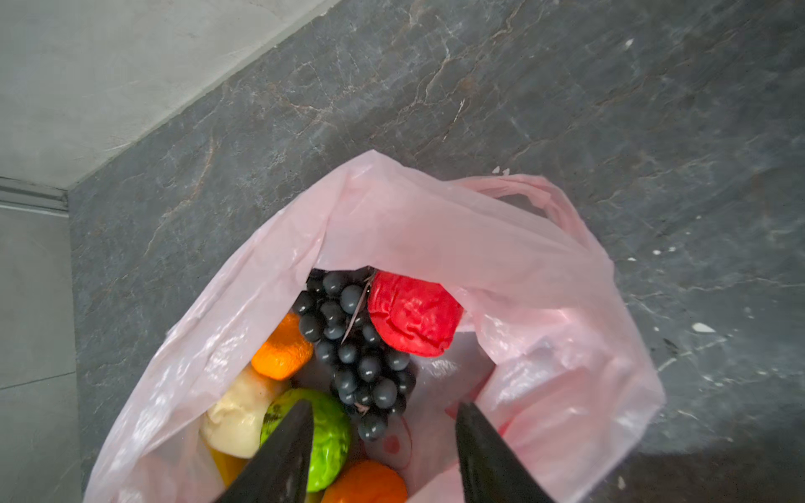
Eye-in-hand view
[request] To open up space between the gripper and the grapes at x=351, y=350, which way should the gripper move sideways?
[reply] right
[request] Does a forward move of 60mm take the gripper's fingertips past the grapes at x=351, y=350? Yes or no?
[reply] No
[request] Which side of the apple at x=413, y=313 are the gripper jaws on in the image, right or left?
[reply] left
